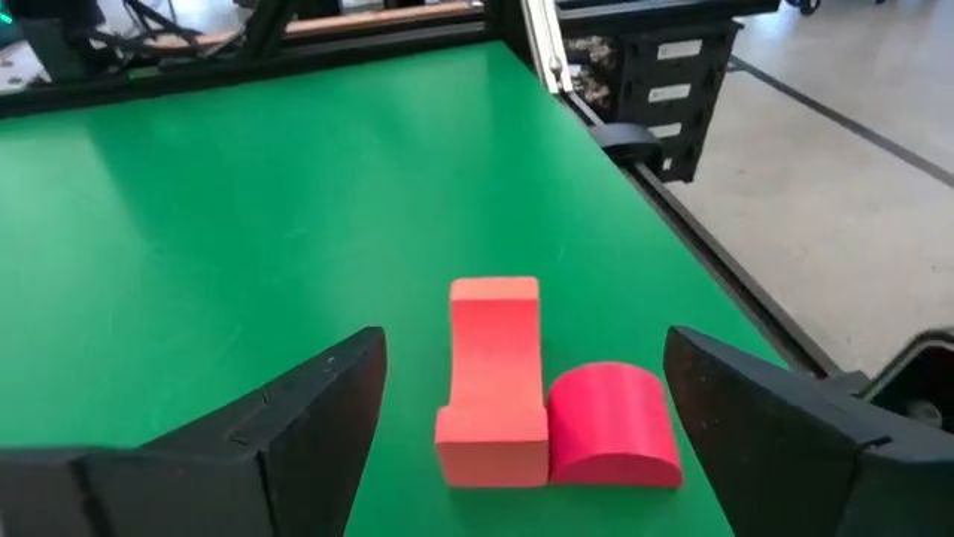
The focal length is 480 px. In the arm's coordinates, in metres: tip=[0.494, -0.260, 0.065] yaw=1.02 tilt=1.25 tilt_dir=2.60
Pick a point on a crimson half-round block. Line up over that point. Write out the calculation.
Crimson half-round block: at (611, 428)
Going straight down, the gripper lands at: (524, 434)
Gap right in the image ≈ 0.025 m
Gap up in the image ≈ 0.004 m
Image right, in the arm's axes = (cos(yaw), sin(yaw)) = (cos(1.02), sin(1.02)) = (0.523, 0.852)
Image up, in the arm's axes = (-sin(yaw), cos(yaw)) = (-0.852, 0.523)
Move = gap right * image right + gap up * image up = 0.025 * (0.523, 0.852) + 0.004 * (-0.852, 0.523) = (0.010, 0.023) m
Goal = tip + move = (0.494, -0.260) + (0.010, 0.023) = (0.504, -0.237) m
Length of the move = sqrt(0.010^2 + 0.023^2) = 0.025 m
Lined up to begin with (within 0.02 m)? 0.025 >= 0.02, so no
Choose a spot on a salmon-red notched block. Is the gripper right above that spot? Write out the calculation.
Salmon-red notched block: at (494, 381)
Going straight down, the gripper lands at: (524, 434)
Gap right in the image ≈ -0.008 m
Gap up in the image ≈ 0.019 m
Image right, in the arm's axes = (cos(yaw), sin(yaw)) = (cos(1.02), sin(1.02)) = (0.523, 0.852)
Image up, in the arm's axes = (-sin(yaw), cos(yaw)) = (-0.852, 0.523)
Move = gap right * image right + gap up * image up = -0.008 * (0.523, 0.852) + 0.019 * (-0.852, 0.523) = (-0.020, 0.003) m
Goal = tip + move = (0.494, -0.260) + (-0.020, 0.003) = (0.474, -0.257) m
Length of the move = sqrt((-0.020)^2 + 0.003^2) = 0.02022 m
Lined up (within 0.02 m)? 0.02022 >= 0.02, so no
